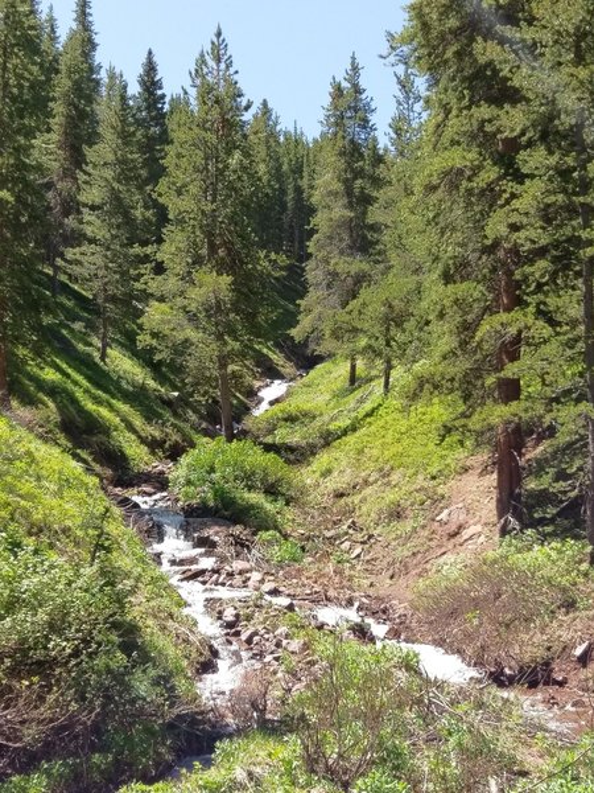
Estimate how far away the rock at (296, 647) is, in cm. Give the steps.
Edge pixels: (282, 646), (307, 646)
True span ≈ 37.9 cm
Span in pixels = 307 - 282 = 25 px
Focal length ≈ 700 px
Depth = focal length × true span / span in pixels = 700 × 37.9 / 25 = 1061.2 cm
